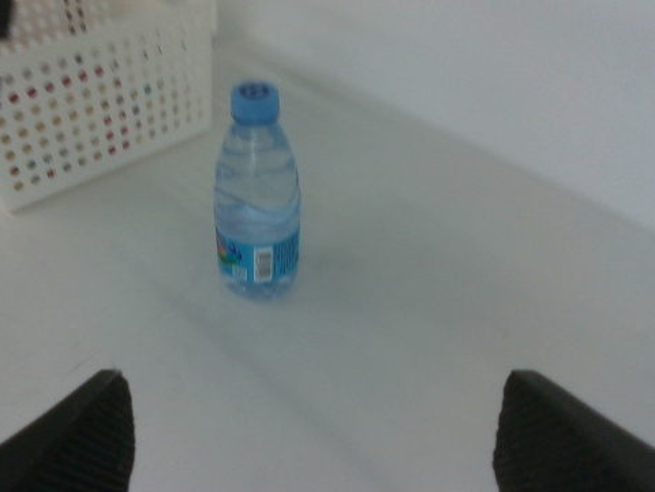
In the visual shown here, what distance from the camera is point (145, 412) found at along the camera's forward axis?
0.406 metres

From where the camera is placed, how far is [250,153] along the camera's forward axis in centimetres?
40.6

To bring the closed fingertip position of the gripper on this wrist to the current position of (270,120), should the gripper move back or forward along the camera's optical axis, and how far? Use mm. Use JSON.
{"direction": "forward", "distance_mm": 281}

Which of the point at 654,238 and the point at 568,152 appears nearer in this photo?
the point at 654,238

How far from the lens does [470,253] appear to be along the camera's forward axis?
54.5cm

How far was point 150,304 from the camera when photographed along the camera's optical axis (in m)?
0.480

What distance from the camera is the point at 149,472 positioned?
0.375 m

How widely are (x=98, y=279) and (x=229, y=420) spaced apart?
17.6 cm

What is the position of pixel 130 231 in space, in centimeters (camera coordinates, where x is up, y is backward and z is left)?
(1.3, -54.4, 17.7)

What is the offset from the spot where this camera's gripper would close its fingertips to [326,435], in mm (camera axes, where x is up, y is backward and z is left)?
(-91, -283, -1)

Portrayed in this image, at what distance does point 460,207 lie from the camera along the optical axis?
59.6 centimetres

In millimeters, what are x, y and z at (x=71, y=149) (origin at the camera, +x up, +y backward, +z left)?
(88, -553, 234)

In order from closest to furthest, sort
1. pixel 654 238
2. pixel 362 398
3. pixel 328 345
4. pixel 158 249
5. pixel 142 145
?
pixel 362 398 → pixel 328 345 → pixel 158 249 → pixel 654 238 → pixel 142 145

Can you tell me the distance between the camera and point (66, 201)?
0.570 meters

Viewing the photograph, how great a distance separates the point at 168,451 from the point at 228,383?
0.063 metres

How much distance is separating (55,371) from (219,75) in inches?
18.45

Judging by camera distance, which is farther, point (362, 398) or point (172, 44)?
point (172, 44)

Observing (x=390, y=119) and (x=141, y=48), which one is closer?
(x=141, y=48)

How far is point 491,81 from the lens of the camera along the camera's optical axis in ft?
2.149

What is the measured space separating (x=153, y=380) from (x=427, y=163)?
365mm

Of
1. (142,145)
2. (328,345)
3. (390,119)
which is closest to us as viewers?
(328,345)

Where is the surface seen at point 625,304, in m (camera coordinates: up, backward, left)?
(-0.046, -0.509, -0.235)

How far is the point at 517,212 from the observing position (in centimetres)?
59.3

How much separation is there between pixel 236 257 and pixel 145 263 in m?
0.107

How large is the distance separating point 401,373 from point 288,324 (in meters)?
0.093

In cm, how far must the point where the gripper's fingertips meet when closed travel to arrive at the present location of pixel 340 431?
30.0

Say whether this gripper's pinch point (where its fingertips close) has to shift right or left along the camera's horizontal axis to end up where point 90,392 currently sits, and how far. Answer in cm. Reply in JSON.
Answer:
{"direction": "left", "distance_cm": 3.8}
